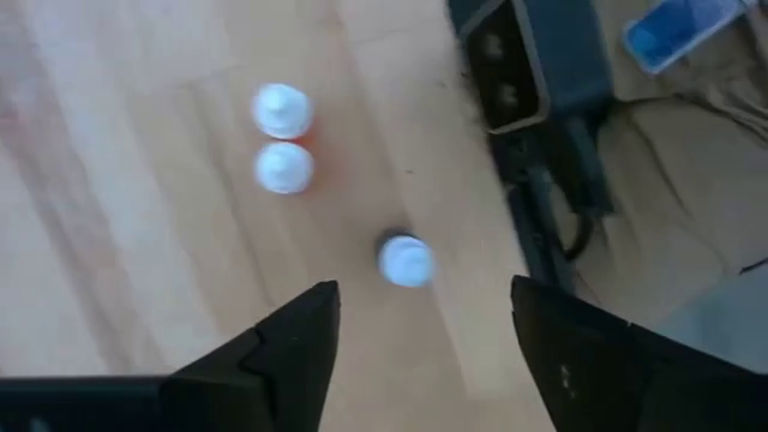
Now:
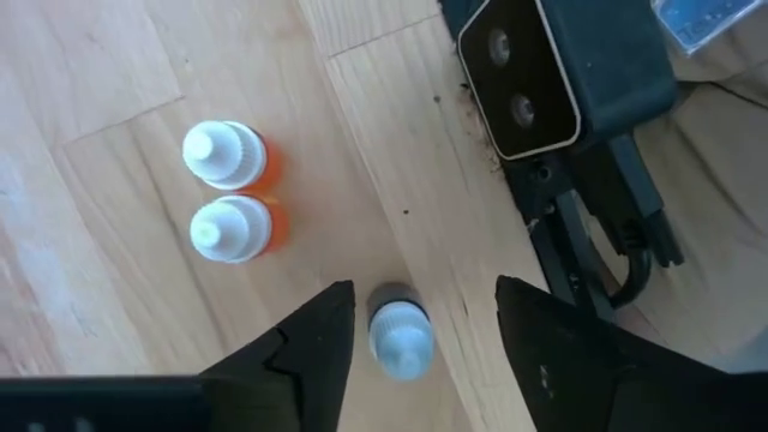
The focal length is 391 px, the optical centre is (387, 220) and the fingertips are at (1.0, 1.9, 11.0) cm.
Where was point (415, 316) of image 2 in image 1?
[415, 245]
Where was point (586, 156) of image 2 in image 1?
[552, 136]
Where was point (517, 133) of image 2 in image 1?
[501, 112]
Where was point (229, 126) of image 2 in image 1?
[295, 89]
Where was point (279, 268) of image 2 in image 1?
[306, 208]
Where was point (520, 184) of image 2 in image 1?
[502, 156]
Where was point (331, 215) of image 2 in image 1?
[351, 169]
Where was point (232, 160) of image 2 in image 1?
[293, 114]
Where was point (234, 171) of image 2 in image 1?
[293, 123]
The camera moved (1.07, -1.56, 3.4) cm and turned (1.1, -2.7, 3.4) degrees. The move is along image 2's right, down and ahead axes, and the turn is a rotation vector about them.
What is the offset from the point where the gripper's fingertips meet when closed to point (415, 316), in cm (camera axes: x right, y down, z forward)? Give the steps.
Same point in image 1: (415, 245)
Lens distortion: small
Without the rotation = (415, 245) rotated by (-1.1, 2.7, -3.4) degrees = (435, 250)
Shift in y = 250 - 316 = -66 px
Pixels from centre = 250 - 220 = 30 px
Depth = (focal length * move down - pixels from centre * move ahead) / shift = (391 * (-1.56) - 30 * 3.4) / (-66) = (-609.96 - 102) / (-66) = -711.96 / (-66) = 10.8 cm
Right of the camera = (x - centre x) * depth / focal length = (415 - 387) * 10.8 / 391 = 0.8 cm
Down from the camera = (y - centre y) * depth / focal length = (316 - 220) * 10.8 / 391 = 2.7 cm
Offset = (right, down, depth) - fingertips = (0.8, 2.7, 10.8) - (1.0, 1.9, 11.0) = (-0.2, 0.8, -0.2) cm
Between the fingers? yes
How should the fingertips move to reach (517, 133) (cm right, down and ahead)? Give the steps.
Same point in image 1: (501, 112)
Lens distortion: small
Without the rotation = (501, 112) rotated by (-1.1, 2.7, -3.4) degrees = (514, 111)
Shift in y = 111 - 133 = -22 px
Pixels from centre = 111 - 220 = -109 px
Depth = (focal length * move down - pixels from centre * move ahead) / shift = (391 * (-1.56) - (-109) * 3.4) / (-22) = (-609.96 - (-370.6)) / (-22) = -239.36 / (-22) = 10.9 cm
Right of the camera = (x - centre x) * depth / focal length = (517 - 387) * 10.9 / 391 = 3.6 cm
Down from the camera = (y - centre y) * depth / focal length = (133 - 220) * 10.9 / 391 = -2.4 cm
Offset = (right, down, depth) - fingertips = (3.6, -2.4, 10.9) - (1.0, 1.9, 11.0) = (2.6, -4.3, -0.1) cm
Between the fingers? no
